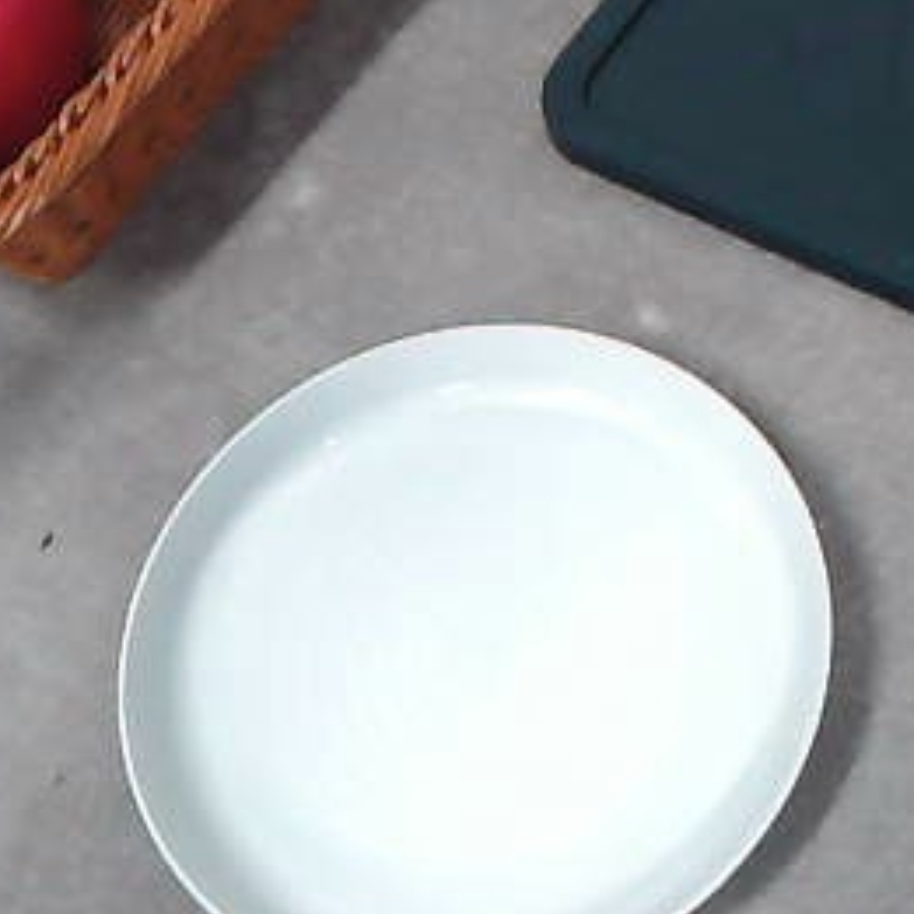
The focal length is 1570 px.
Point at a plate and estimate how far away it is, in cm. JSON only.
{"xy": [474, 646], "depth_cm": 41.4}
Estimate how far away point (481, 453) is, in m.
0.44
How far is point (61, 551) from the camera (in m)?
0.47
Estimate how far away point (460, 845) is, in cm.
39.3
